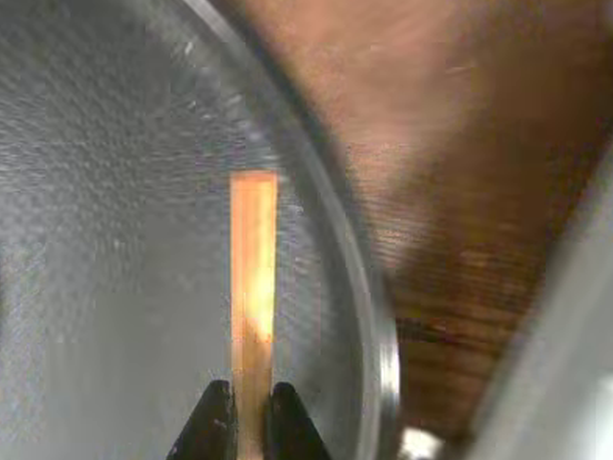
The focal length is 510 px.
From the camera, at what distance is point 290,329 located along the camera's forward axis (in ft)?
0.548

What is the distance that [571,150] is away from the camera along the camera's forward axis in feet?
0.519

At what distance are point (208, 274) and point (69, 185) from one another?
1.96 inches

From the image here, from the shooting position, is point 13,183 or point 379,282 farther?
point 379,282

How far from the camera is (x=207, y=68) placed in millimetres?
138

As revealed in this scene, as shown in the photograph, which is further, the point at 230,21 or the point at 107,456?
the point at 107,456

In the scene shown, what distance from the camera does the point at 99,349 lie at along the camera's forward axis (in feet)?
0.529

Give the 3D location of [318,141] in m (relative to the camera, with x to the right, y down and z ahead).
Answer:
(0.003, -0.026, 0.148)

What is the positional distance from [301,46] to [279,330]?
0.289 ft

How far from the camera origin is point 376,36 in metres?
0.141

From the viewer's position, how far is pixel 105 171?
14.3cm

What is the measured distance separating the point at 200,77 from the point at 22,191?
6.3cm

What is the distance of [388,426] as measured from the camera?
18.1 cm

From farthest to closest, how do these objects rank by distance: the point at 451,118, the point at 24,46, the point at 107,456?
the point at 107,456, the point at 451,118, the point at 24,46

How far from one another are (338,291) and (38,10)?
0.119 meters

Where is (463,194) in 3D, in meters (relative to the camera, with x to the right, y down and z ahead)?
(0.046, -0.011, 0.159)

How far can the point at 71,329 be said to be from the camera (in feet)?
0.518

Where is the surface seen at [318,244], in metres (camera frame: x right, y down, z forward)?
(0.003, 0.005, 0.158)

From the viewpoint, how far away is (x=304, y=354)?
0.170m

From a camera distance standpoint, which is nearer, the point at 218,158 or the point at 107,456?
the point at 218,158

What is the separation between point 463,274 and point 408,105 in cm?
5.7

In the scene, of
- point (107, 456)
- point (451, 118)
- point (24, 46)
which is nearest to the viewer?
point (24, 46)

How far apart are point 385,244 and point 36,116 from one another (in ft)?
0.361
